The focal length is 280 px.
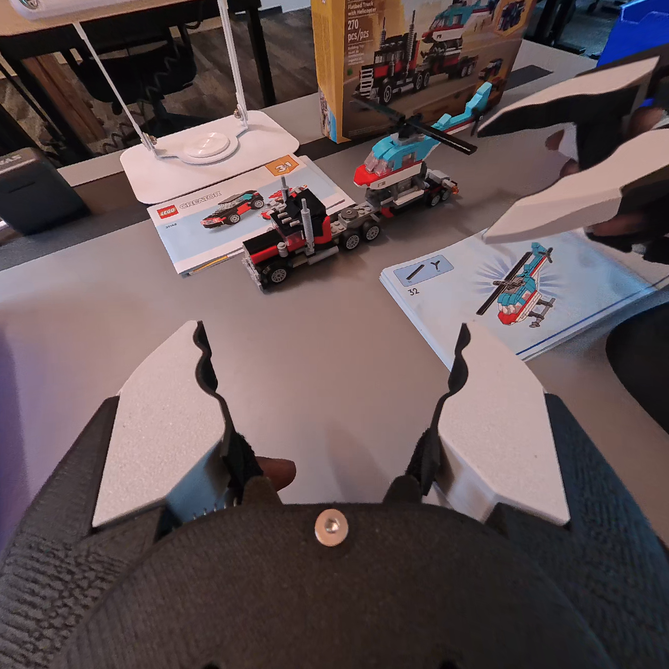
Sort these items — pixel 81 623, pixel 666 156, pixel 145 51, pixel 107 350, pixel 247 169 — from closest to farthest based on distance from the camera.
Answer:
1. pixel 81 623
2. pixel 666 156
3. pixel 107 350
4. pixel 247 169
5. pixel 145 51

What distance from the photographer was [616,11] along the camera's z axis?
2546mm

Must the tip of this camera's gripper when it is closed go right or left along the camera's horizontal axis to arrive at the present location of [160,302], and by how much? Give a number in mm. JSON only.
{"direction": "left", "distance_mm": 164}

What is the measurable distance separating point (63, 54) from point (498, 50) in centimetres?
204.8

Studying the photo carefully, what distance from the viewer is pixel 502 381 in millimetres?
86

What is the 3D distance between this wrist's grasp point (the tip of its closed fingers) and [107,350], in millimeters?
219

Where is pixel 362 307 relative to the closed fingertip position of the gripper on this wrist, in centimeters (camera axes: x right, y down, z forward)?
(2.5, -1.4, 10.6)

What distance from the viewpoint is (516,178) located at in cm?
33.3

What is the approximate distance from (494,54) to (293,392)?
0.502 meters

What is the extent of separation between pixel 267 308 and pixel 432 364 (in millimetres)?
149

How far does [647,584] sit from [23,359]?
372 millimetres

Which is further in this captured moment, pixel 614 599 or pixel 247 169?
pixel 247 169

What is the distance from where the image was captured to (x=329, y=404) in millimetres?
206

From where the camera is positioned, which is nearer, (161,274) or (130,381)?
(130,381)

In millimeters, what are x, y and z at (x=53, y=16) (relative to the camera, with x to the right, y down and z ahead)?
(-238, -269, 238)

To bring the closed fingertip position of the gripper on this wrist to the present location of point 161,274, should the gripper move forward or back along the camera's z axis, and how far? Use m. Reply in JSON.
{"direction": "forward", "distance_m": 0.140}

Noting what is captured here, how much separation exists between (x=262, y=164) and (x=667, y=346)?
17.41 inches

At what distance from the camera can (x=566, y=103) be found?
0.179 metres

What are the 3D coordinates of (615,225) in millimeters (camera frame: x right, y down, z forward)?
(151, -58, 151)

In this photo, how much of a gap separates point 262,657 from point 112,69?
2012 mm

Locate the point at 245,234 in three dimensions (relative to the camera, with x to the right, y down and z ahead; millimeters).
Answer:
(-97, -109, 306)

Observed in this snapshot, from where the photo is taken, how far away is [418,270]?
0.871 ft

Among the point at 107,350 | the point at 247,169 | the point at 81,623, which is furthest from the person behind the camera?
the point at 247,169

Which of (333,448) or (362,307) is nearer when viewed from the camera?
(333,448)

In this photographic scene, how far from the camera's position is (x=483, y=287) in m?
0.252

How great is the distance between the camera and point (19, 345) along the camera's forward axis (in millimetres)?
248

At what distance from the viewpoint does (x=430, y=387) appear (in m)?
0.208
